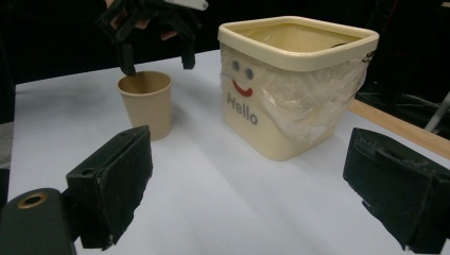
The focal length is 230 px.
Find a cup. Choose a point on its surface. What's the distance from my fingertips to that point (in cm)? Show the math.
Where the fingertips would meet: pixel (242, 140), depth: about 11.2 cm
Cup: pixel (148, 105), depth: about 29.6 cm
Ahead = object depth - fingertip depth = 29.6 - 11.2 = 18.4 cm
Right of the fingertips: about -10.7 cm
Down from the fingertips: about -3.4 cm
Distance = sqrt(ahead^2 + right^2 + down^2) = sqrt(18.4^2 + (-10.7)^2 + (-3.4)^2) = 21.6 cm
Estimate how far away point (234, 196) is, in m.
0.26
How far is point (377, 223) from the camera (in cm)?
24.0
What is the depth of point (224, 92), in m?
0.35
